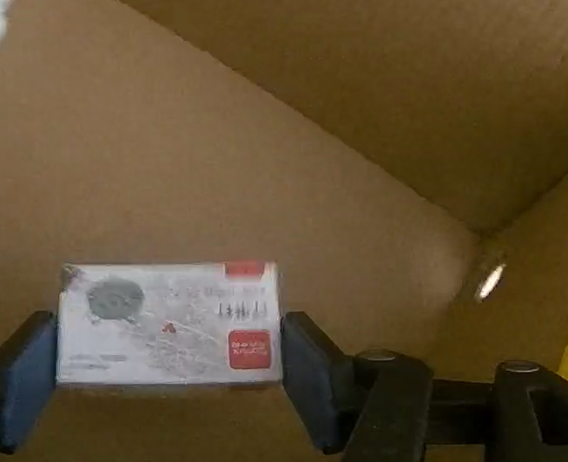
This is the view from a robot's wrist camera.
From the look of it, the point at (x=518, y=196) is 22.3 cm from the camera.
From the lens, the point at (x=287, y=424) is about 20.8 cm away.
Of the pair the point at (x=265, y=420) and the point at (x=69, y=21), the one farther out is the point at (x=69, y=21).
Measured from the camera, the farther of the point at (x=16, y=155) and the point at (x=291, y=349) is the point at (x=16, y=155).
Measured from the camera, the point at (x=159, y=361) is 13.1 cm away.
